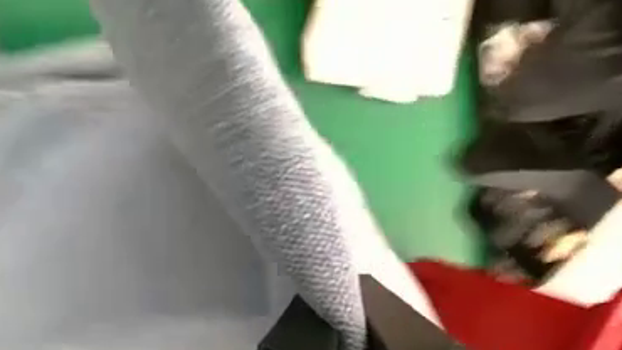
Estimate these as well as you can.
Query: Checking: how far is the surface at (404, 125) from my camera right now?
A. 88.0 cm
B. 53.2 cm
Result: B. 53.2 cm
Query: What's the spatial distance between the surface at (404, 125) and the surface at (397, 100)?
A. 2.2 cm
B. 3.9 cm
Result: B. 3.9 cm
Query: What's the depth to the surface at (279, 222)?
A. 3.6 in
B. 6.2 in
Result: A. 3.6 in
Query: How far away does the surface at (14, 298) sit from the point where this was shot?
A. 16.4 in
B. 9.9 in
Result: B. 9.9 in
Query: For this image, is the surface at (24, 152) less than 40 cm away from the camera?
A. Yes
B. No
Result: A. Yes
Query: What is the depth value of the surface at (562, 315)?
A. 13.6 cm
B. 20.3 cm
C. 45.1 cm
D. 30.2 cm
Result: C. 45.1 cm
